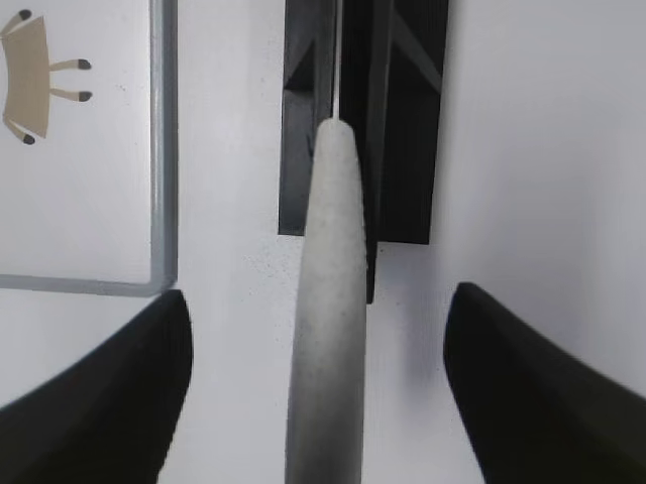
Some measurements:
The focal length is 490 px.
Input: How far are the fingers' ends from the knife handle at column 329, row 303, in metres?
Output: 0.009 metres.
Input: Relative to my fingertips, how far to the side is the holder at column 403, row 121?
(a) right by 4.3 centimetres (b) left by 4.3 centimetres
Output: (a) right by 4.3 centimetres
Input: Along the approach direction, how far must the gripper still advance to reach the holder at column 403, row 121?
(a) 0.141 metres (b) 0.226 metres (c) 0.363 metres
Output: (a) 0.141 metres
